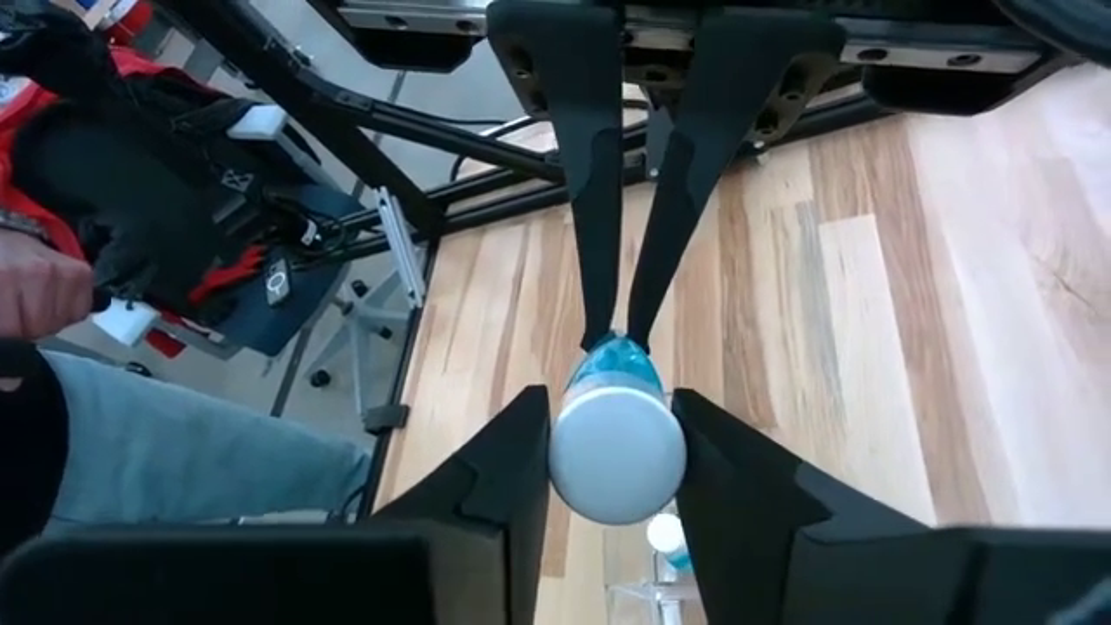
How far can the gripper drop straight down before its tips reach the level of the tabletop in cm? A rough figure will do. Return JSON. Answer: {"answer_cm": 34}
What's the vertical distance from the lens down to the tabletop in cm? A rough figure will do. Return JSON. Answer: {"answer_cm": 44}
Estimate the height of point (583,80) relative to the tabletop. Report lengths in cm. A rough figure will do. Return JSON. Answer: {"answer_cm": 37}
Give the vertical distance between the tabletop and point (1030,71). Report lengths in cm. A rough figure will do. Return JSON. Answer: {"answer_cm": 31}
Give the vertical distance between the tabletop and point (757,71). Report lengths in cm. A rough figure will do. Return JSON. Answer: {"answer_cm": 35}
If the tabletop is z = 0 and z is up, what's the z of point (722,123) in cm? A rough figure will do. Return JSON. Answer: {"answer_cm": 35}
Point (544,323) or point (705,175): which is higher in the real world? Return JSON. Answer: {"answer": "point (705,175)"}
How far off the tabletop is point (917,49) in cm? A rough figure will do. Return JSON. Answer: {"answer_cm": 33}
